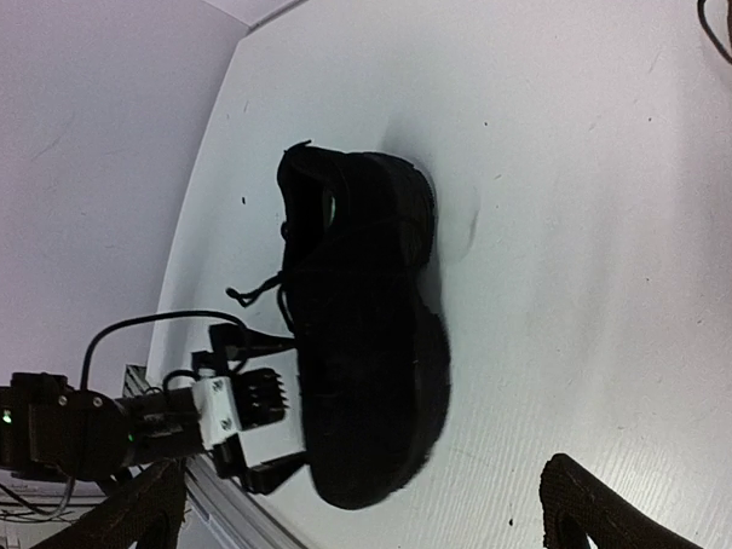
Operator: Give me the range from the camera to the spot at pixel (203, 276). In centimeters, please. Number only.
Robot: 59.9
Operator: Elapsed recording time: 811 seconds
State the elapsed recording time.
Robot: 811 seconds
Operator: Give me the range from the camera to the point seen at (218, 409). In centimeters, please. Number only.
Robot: 23.5
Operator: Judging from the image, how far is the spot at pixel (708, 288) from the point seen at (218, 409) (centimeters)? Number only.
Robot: 30.2
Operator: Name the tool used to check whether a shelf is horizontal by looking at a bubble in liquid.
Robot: A spirit level
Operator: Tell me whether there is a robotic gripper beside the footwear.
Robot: Yes, there is.
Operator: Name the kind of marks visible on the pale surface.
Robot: Small dark specks and faint scuffs
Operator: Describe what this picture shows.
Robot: A black lace-up shoe lies on a white surface while a black robotic gripper with a white part reaches it from the left.
